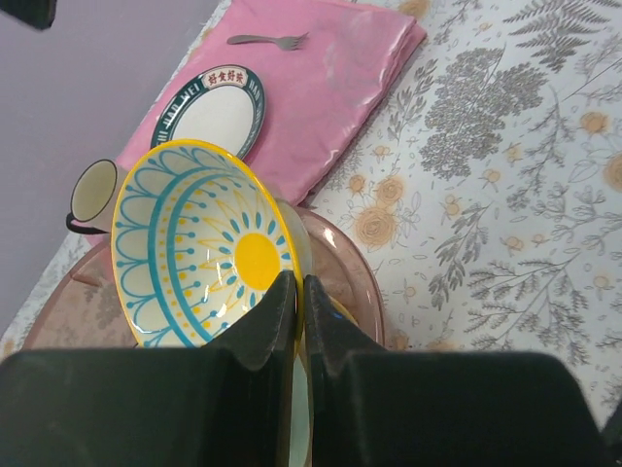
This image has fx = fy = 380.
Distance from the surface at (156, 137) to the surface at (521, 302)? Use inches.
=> 20.5 inches
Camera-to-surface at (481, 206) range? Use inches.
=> 14.0 inches
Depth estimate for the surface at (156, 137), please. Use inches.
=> 22.6 inches
